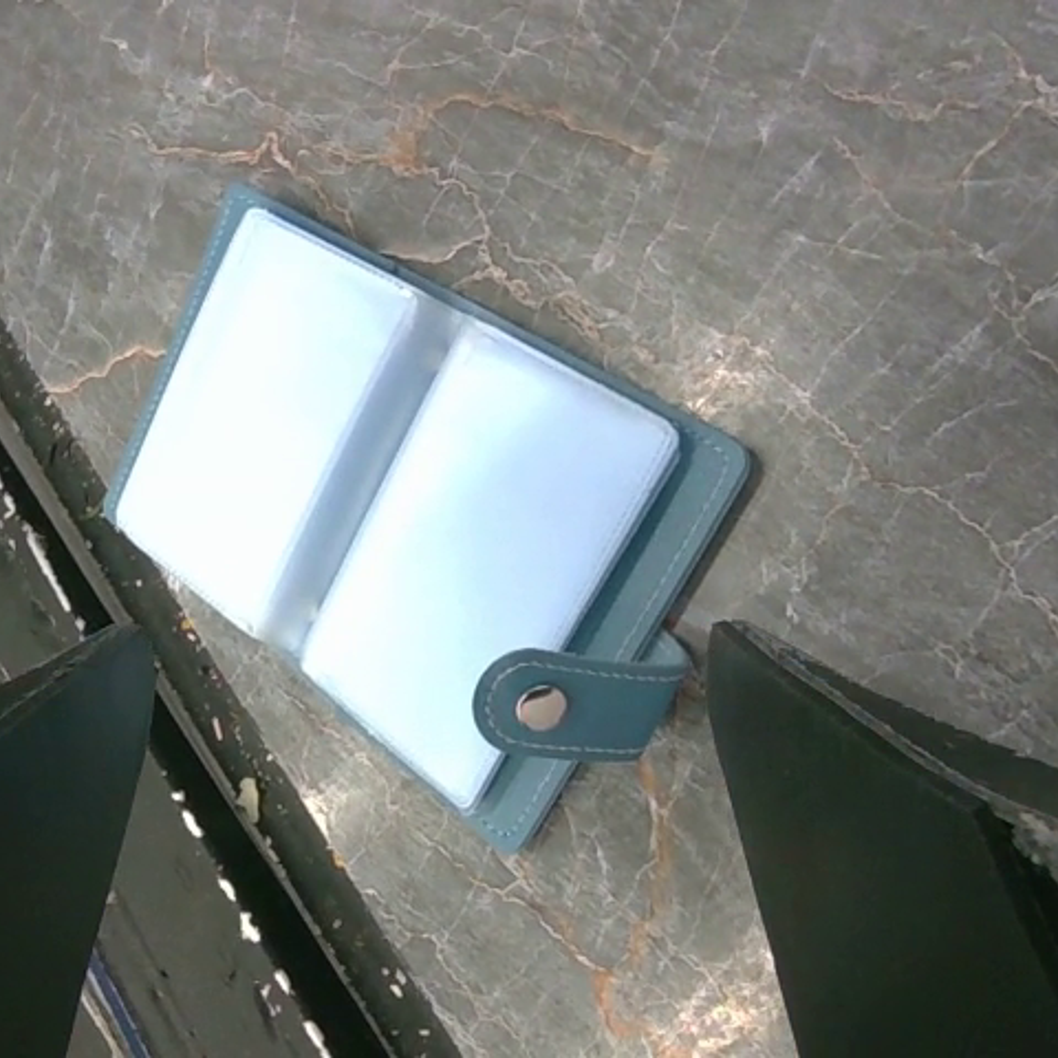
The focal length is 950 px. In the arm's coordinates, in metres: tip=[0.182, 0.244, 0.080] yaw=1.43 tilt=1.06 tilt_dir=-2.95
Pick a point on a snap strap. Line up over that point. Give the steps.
Snap strap: pixel (598, 706)
Going straight down, the gripper lands at: (568, 635)
Error right in the image ≈ 0.011 m
Error up in the image ≈ -0.014 m
Image right, in the arm's axes = (cos(yaw), sin(yaw)) = (cos(1.43), sin(1.43)) = (0.140, 0.990)
Image up, in the arm's axes = (-sin(yaw), cos(yaw)) = (-0.990, 0.140)
Move = error right × image right + error up × image up = 0.011 × (0.140, 0.990) + (-0.014) × (-0.990, 0.140) = (0.015, 0.009) m
Goal = tip + move = (0.182, 0.244) + (0.015, 0.009) = (0.197, 0.253) m
Length of the move = √(0.015² + 0.009²) = 0.017 m
Lined up before moving (within 0.02 m)? 0.017 < 0.02, so yes
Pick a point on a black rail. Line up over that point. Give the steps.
Black rail: pixel (58, 574)
Going straight down, the gripper lands at: (568, 635)
Error right in the image ≈ -0.182 m
Error up in the image ≈ 0.017 m
Image right, in the arm's axes = (cos(yaw), sin(yaw)) = (cos(1.43), sin(1.43)) = (0.140, 0.990)
Image up, in the arm's axes = (-sin(yaw), cos(yaw)) = (-0.990, 0.140)
Move = error right × image right + error up × image up = -0.182 × (0.140, 0.990) + 0.017 × (-0.990, 0.140) = (-0.042, -0.178) m
Goal = tip + move = (0.182, 0.244) + (-0.042, -0.178) = (0.140, 0.066) m
Length of the move = √((-0.042)² + (-0.178)²) = 0.183 m
Lined up before moving (within 0.02 m)? 0.183 ≥ 0.02, so no
